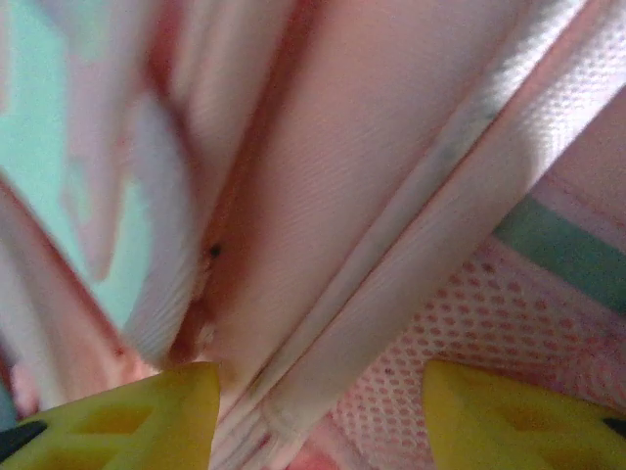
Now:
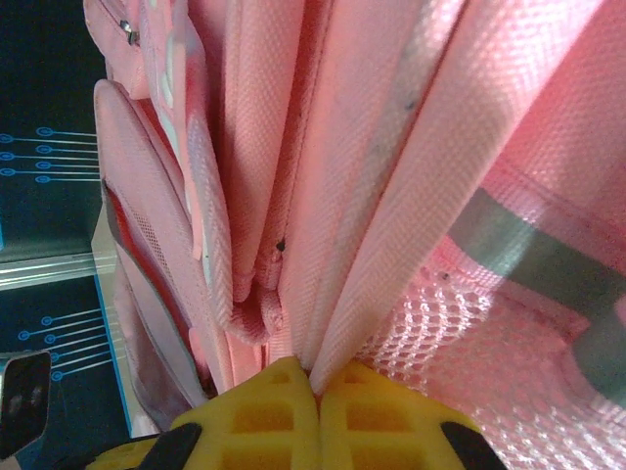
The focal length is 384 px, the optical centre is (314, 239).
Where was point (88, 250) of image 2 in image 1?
out of view
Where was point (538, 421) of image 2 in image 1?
out of view
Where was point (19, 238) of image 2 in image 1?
out of view
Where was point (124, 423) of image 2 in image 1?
out of view
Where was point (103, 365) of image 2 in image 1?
out of view
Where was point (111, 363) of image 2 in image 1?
out of view
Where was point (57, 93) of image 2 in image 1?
out of view
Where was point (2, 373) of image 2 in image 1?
out of view
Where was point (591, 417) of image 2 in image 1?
out of view
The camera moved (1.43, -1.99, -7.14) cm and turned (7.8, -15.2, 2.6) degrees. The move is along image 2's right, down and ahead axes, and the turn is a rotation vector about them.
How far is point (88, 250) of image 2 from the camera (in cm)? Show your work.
Same point in image 1: out of view, so can't triangulate
Depth ~ 79.6 cm
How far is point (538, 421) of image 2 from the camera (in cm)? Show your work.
Same point in image 1: out of view, so can't triangulate
Depth ~ 7.9 cm
